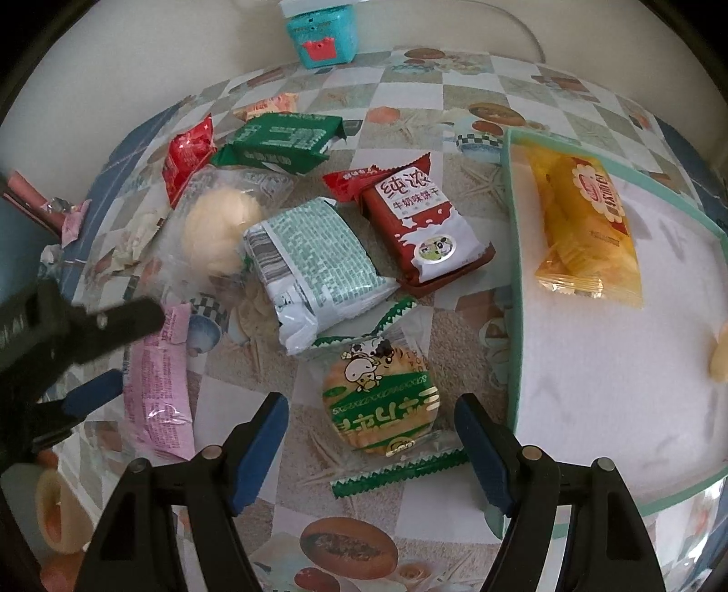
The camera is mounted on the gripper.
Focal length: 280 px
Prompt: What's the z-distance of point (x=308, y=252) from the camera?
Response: 12.7 centimetres.

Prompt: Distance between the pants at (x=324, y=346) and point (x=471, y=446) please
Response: Not in this picture.

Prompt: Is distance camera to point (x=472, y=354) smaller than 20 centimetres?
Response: Yes.

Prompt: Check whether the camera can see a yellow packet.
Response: Yes.

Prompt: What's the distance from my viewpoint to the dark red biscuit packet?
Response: 12.9 centimetres.

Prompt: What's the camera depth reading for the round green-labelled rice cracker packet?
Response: 11.0 centimetres.

